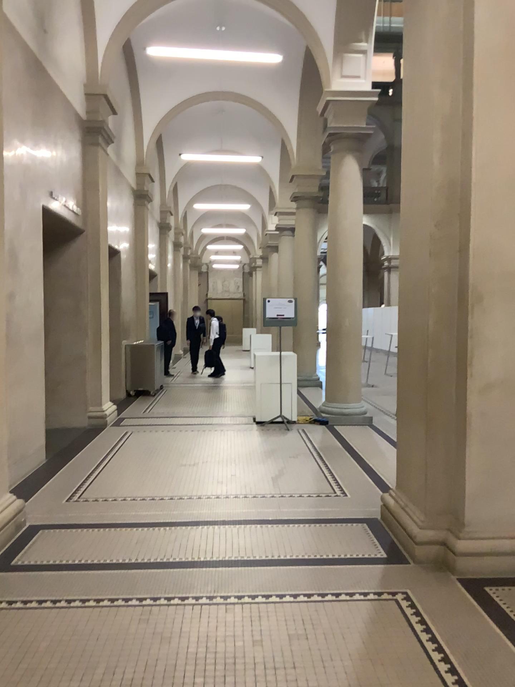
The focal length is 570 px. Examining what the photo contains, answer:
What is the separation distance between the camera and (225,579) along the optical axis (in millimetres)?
3350

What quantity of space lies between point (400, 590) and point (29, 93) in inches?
171

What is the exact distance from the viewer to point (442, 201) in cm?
362

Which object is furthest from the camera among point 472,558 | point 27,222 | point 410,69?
point 27,222

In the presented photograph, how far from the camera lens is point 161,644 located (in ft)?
8.87

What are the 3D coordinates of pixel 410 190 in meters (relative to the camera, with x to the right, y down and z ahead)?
(1.00, -0.94, 3.69)

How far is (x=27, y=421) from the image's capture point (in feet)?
14.8

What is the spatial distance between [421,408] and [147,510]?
2.25 metres

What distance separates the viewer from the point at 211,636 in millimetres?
2773

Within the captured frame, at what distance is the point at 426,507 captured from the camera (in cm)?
370

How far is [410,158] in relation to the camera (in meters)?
3.67

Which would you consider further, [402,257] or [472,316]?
[402,257]

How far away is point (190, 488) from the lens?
493cm

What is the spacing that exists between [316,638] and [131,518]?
1991 mm

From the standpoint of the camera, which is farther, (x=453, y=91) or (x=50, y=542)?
(x=50, y=542)

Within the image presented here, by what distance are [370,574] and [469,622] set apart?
0.66m

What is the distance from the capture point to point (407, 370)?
12.3ft

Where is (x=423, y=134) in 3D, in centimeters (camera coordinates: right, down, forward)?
(107, -129, 363)

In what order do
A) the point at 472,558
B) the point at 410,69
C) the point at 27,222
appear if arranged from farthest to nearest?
1. the point at 27,222
2. the point at 410,69
3. the point at 472,558

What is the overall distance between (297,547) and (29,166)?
11.2 ft

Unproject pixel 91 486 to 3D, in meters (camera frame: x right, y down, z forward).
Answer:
(-1.44, 1.31, 4.97)

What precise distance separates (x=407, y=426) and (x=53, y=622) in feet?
7.73

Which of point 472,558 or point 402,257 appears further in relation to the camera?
point 402,257
